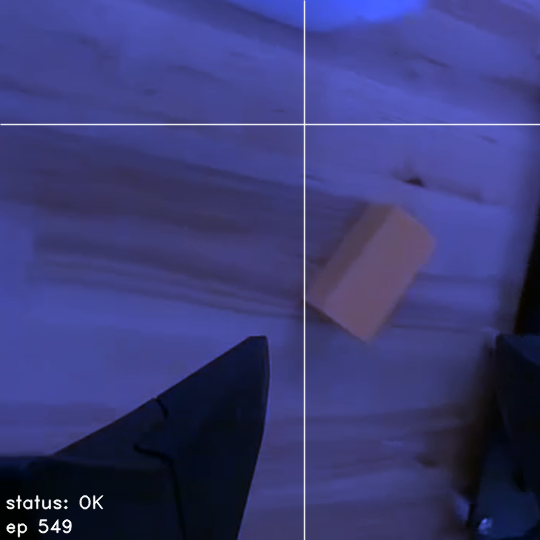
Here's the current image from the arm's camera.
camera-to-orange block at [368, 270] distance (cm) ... 22.3
